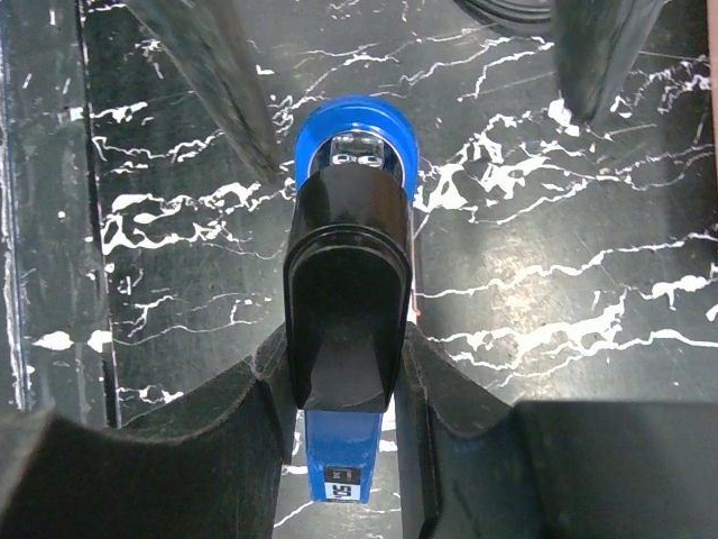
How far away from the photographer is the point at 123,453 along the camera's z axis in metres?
0.032

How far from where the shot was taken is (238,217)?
1.066 ft

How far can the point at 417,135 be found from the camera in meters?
0.304

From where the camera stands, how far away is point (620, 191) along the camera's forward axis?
27.7cm

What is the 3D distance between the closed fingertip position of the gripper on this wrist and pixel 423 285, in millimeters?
154

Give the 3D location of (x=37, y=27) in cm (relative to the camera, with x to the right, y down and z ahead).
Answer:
(-24.2, -18.2, 37.1)

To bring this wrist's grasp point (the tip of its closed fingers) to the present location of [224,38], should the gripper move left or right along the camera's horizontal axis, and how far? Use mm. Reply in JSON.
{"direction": "left", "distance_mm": 19}

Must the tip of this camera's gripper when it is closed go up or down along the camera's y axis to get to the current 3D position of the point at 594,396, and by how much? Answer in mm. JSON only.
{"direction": "down", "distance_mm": 54}

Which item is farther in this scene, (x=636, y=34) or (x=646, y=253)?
(x=646, y=253)

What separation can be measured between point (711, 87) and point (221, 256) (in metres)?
0.313

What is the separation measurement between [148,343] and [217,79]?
286 mm

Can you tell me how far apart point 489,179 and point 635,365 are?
13.6 centimetres

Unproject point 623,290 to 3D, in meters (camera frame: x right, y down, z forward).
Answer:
(0.152, 0.012, 0.274)

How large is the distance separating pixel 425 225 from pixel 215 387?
0.750 ft

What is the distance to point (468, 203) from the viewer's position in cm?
29.5

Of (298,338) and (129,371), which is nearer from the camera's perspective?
(298,338)

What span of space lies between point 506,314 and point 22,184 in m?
0.356

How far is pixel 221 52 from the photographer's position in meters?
0.082

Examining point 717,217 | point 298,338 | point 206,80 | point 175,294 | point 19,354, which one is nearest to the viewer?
point 206,80

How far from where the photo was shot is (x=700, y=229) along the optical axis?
267mm

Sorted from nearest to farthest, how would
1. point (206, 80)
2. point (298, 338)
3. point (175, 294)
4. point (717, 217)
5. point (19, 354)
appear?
1. point (206, 80)
2. point (298, 338)
3. point (717, 217)
4. point (175, 294)
5. point (19, 354)

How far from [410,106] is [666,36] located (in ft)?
0.506

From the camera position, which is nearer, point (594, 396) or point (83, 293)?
point (594, 396)

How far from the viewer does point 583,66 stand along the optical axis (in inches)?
3.83

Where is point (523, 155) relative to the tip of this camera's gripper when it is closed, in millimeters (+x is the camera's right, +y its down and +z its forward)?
(103, -88, 141)

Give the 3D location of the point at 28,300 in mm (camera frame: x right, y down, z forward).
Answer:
(-239, 22, 356)

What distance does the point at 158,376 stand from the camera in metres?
0.329
